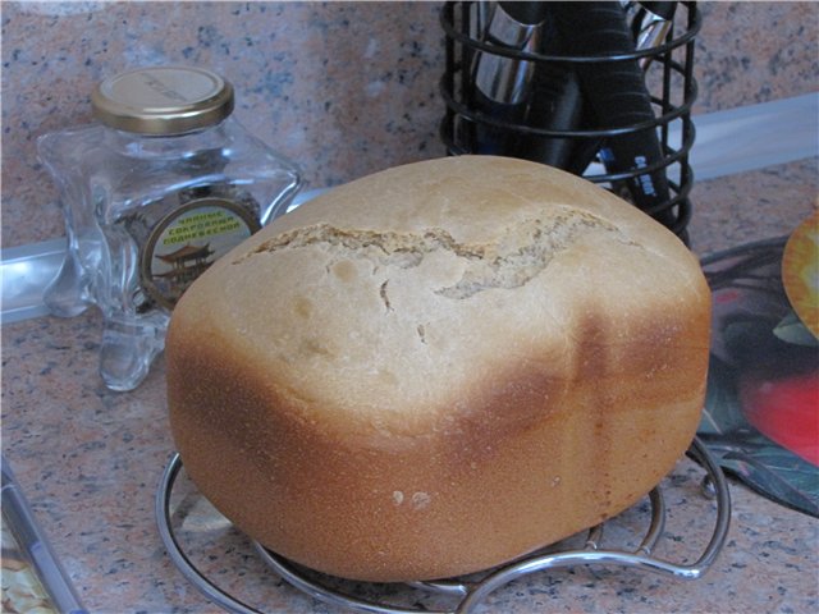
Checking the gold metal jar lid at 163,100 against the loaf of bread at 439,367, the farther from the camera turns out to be the gold metal jar lid.
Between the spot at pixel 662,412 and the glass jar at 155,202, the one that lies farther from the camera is the glass jar at 155,202.
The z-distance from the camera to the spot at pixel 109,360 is 764 millimetres.
